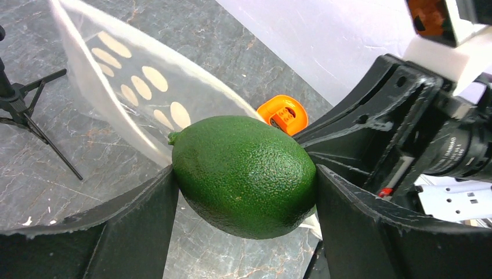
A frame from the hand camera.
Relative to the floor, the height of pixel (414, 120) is 31.4cm.
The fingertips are 26.3cm off the floor.
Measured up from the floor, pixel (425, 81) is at 33.4cm.
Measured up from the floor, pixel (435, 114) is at 32.3cm.
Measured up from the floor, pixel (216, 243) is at 0.0cm.
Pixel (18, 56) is 0.0cm above the floor.
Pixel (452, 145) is 31.2cm above the floor.
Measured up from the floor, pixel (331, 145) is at 27.0cm.
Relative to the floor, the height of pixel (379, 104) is 30.6cm.
